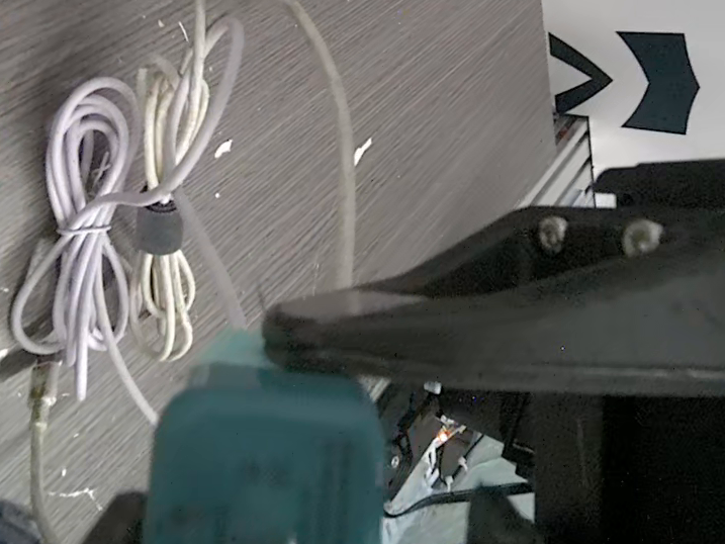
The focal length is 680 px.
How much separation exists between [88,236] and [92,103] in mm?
53

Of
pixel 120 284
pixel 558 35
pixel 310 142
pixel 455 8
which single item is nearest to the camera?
pixel 120 284

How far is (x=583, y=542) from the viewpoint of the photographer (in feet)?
0.492

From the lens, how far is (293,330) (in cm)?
8.9

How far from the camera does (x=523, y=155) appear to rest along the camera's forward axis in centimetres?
61.7

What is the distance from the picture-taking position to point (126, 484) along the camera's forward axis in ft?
1.101

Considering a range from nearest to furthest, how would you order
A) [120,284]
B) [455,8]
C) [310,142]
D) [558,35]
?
[120,284] → [310,142] → [455,8] → [558,35]

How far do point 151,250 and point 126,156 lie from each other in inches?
1.66

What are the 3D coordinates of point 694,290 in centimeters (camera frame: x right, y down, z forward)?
(4.4, 0.1, 9.8)

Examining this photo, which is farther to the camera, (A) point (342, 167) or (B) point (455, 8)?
(B) point (455, 8)

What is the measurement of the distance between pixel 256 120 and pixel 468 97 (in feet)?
0.741

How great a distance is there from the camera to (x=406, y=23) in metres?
0.439

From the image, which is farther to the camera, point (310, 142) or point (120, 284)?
point (310, 142)

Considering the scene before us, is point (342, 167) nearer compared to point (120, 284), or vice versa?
point (120, 284)

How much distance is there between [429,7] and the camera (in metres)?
0.454

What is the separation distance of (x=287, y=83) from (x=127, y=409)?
176mm

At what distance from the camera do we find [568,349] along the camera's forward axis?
0.094 meters

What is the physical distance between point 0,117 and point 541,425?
0.214 m

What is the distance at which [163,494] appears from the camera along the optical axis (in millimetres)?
72

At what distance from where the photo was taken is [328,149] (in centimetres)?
40.3

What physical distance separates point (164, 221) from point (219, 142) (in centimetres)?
5.2

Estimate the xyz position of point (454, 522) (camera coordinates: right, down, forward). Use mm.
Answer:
(72, 185, 610)

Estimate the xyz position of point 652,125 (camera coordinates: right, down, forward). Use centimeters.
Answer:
(28.0, -13.9, 68.0)
